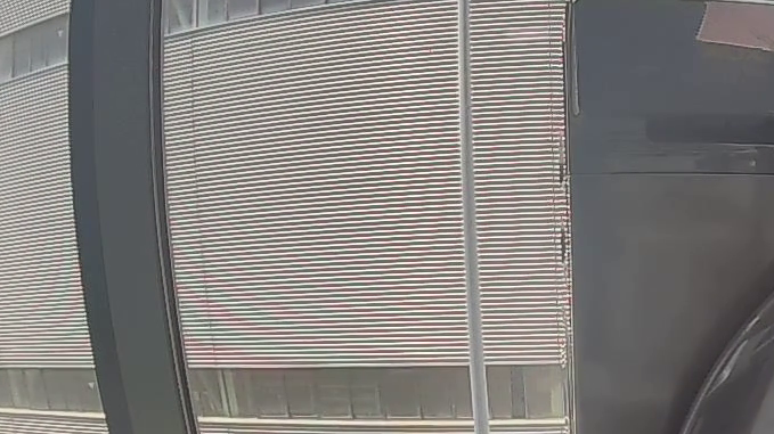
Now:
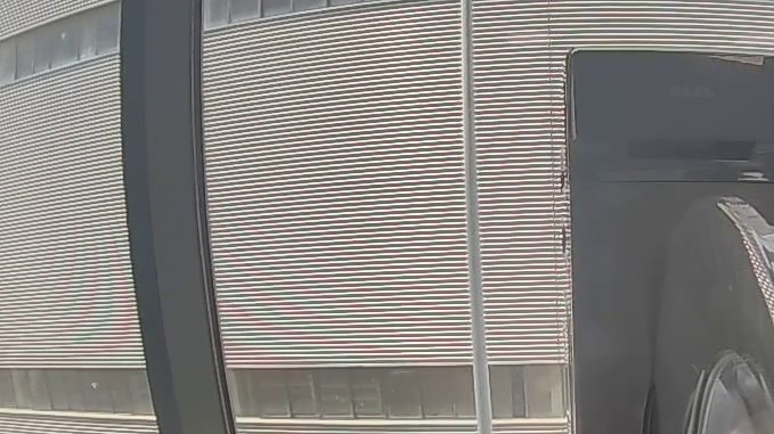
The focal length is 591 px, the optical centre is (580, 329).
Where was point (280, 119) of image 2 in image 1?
[246, 108]
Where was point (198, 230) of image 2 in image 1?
[158, 233]
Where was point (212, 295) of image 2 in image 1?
[175, 306]
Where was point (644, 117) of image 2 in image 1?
[671, 86]
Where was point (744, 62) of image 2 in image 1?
out of view
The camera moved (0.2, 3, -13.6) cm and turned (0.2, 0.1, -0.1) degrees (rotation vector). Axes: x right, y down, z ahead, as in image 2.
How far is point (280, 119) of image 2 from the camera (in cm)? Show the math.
Match in image 1: (246, 108)
Lens distortion: too large to triangulate
Depth by eye ≈ 106.6 cm
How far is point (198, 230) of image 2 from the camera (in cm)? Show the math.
Match in image 1: (158, 233)
Lens distortion: too large to triangulate
Depth by eye ≈ 107.9 cm
